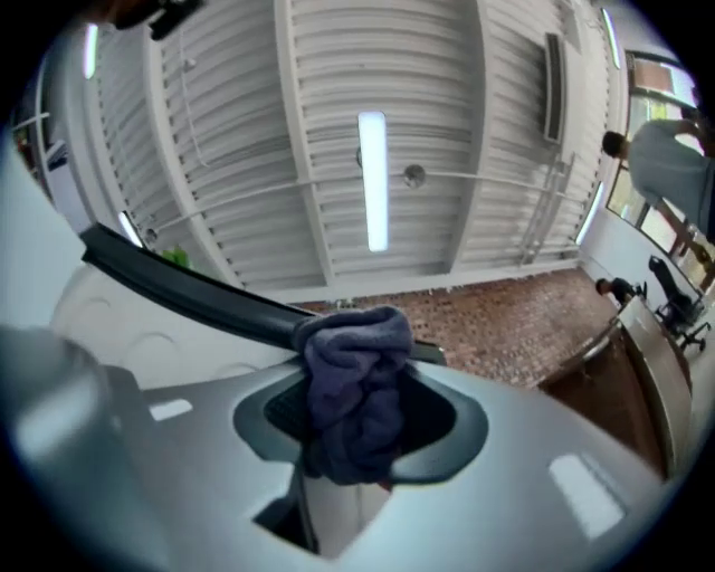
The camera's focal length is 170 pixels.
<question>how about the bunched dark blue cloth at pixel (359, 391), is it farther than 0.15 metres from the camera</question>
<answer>no</answer>
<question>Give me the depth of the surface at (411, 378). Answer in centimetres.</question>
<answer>about 7.9 centimetres</answer>
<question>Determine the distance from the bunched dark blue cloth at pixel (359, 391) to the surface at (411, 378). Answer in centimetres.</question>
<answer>about 3.0 centimetres</answer>
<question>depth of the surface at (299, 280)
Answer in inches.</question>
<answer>about 94.1 inches</answer>
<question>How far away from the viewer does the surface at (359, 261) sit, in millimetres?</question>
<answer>about 2334 millimetres</answer>
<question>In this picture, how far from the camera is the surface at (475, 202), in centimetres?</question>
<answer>about 166.5 centimetres</answer>
